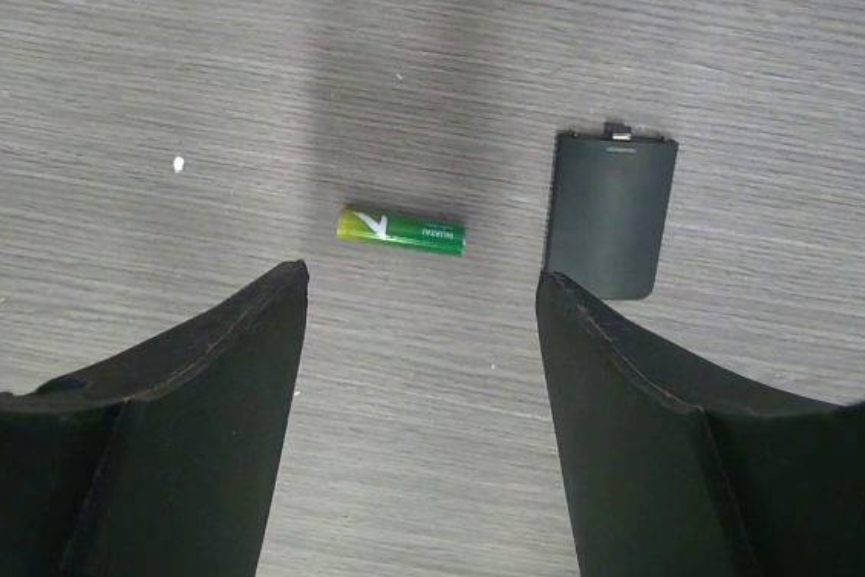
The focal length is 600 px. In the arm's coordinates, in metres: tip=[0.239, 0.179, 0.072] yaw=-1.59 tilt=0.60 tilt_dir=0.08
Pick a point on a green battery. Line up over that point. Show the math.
Green battery: pixel (365, 225)
Going straight down, the gripper lands at: (432, 220)
Error right in the picture ≈ -0.022 m
Error up in the picture ≈ -0.001 m
Picture right, in the arm's axes = (cos(yaw), sin(yaw)) = (cos(-1.59), sin(-1.59)) = (-0.019, -1.000)
Picture up, in the arm's axes = (-sin(yaw), cos(yaw)) = (1.000, -0.019)
Move = error right × picture right + error up × picture up = -0.022 × (-0.019, -1.000) + (-0.001) × (1.000, -0.019) = (-0.001, 0.022) m
New position = tip + move = (0.239, 0.179) + (-0.001, 0.022) = (0.238, 0.201) m
Distance to move = √((-0.001)² + 0.022²) = 0.022 m
Already lined up (within 0.02 m)? 0.022 ≥ 0.02, so no
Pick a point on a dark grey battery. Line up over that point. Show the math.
Dark grey battery: pixel (614, 178)
Going straight down, the gripper lands at: (432, 220)
Error right in the picture ≈ 0.059 m
Error up in the picture ≈ 0.016 m
Picture right, in the arm's axes = (cos(yaw), sin(yaw)) = (cos(-1.59), sin(-1.59)) = (-0.019, -1.000)
Picture up, in the arm's axes = (-sin(yaw), cos(yaw)) = (1.000, -0.019)
Move = error right × picture right + error up × picture up = 0.059 × (-0.019, -1.000) + 0.016 × (1.000, -0.019) = (0.015, -0.059) m
New position = tip + move = (0.239, 0.179) + (0.015, -0.059) = (0.254, 0.120) m
Distance to move = √(0.015² + (-0.059)²) = 0.061 m
Already lined up (within 0.02 m)? 0.061 ≥ 0.02, so no
